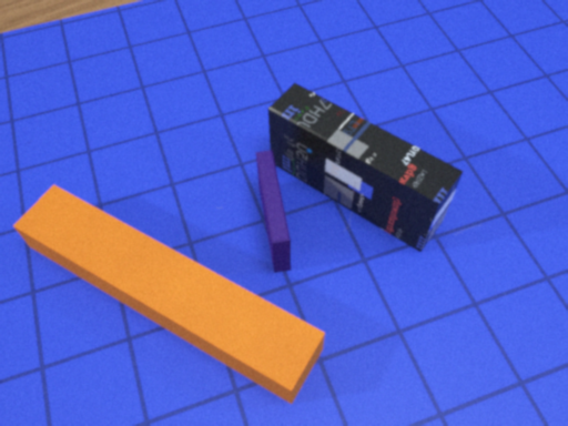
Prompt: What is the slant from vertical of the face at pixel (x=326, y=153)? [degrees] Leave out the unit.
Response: 0

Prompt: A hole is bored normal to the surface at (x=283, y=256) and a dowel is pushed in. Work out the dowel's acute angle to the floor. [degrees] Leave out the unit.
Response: 0

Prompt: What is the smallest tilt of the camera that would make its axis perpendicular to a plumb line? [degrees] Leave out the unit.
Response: 57

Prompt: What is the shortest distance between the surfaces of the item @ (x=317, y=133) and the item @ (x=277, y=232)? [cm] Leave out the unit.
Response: 1.0

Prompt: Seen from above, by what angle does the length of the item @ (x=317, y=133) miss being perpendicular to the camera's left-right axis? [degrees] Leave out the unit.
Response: 51

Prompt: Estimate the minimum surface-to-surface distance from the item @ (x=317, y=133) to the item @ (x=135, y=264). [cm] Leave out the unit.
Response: 6.9

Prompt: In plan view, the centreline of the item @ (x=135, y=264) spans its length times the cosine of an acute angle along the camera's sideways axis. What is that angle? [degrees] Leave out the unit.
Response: 31

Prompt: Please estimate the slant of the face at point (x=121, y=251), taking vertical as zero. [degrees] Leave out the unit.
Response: 90

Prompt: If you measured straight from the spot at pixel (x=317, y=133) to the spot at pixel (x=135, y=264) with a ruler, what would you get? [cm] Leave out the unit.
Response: 10.3

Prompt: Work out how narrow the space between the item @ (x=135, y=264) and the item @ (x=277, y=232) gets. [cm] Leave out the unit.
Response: 2.1

